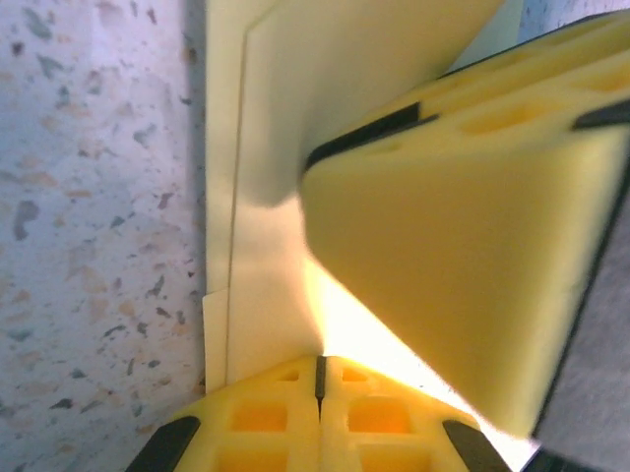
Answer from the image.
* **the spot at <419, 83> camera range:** 3.3 inches
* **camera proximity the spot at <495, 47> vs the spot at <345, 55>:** the spot at <345, 55>
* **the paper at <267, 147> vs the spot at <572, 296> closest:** the spot at <572, 296>
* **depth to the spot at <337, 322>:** 3.6 inches
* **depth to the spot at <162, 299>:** 2.5 inches
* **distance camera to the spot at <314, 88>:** 2.6 inches
